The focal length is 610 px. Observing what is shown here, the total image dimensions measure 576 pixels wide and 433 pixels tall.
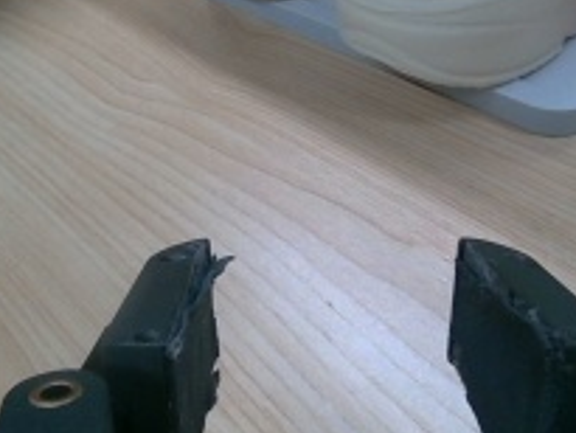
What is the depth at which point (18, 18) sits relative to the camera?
0.364m

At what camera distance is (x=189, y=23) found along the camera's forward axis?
314mm

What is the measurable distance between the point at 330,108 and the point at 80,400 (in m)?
0.202

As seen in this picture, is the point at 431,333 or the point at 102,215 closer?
the point at 431,333

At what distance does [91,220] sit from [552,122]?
179 millimetres

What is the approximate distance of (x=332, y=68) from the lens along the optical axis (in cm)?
26.7

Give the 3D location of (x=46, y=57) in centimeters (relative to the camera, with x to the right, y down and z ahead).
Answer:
(-12.9, -8.5, 33.1)

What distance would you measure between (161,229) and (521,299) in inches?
7.01

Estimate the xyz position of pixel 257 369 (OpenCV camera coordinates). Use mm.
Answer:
(-10, 49, 194)

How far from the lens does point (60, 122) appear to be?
0.296 meters

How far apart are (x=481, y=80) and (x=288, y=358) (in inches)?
4.56

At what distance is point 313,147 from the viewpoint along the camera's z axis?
0.243m

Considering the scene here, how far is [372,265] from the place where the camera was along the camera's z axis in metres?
0.205

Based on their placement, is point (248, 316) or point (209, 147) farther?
point (209, 147)

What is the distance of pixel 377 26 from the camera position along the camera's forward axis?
21.0 cm

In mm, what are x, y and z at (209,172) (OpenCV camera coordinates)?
(-32, -17, 250)

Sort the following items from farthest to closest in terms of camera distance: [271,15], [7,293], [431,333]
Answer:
[271,15]
[7,293]
[431,333]

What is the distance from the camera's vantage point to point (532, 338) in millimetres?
74

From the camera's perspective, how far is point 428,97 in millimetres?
242

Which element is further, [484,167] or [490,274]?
[484,167]

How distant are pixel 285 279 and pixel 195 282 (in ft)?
0.401

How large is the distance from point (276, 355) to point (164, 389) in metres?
0.127

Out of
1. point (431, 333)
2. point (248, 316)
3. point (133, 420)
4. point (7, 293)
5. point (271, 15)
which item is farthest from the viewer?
point (271, 15)
